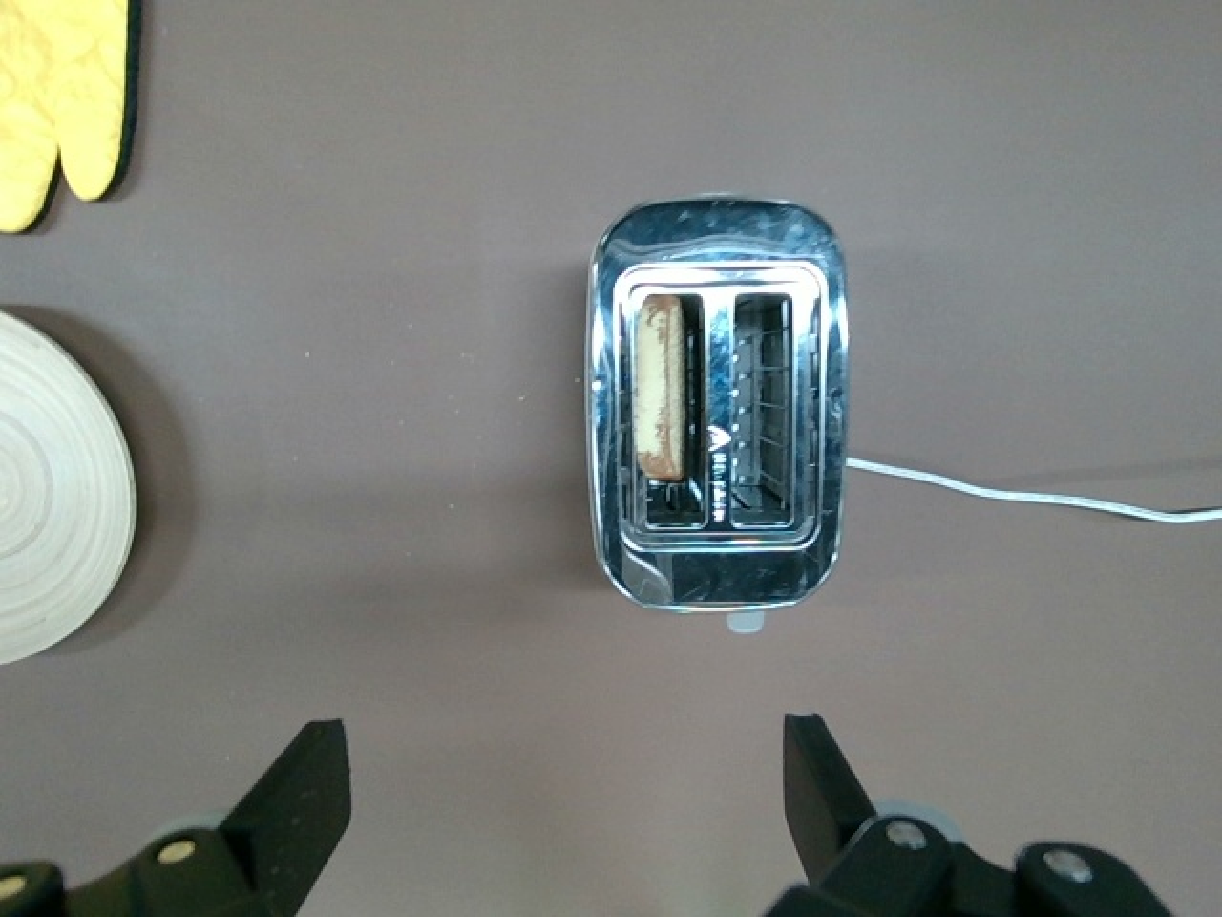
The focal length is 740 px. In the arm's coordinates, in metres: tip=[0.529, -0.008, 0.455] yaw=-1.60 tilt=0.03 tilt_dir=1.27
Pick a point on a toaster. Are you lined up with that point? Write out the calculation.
Toaster: pixel (715, 316)
Where the gripper would land: (606, 511)
Gap right in the image ≈ 0.064 m
Gap up in the image ≈ 0.114 m
Image right, in the arm's axes = (cos(yaw), sin(yaw)) = (cos(-1.60), sin(-1.60)) = (-0.029, -1.000)
Image up, in the arm's axes = (-sin(yaw), cos(yaw)) = (1.000, -0.029)
Move = gap right × image right + gap up × image up = 0.064 × (-0.029, -1.000) + 0.114 × (1.000, -0.029) = (0.112, -0.067) m
Target = tip + move = (0.529, -0.008) + (0.112, -0.067) = (0.641, -0.075) m
Length of the move = √(0.112² + (-0.067)²) = 0.131 m
Lined up (within 0.02 m)? 0.131 ≥ 0.02, so no
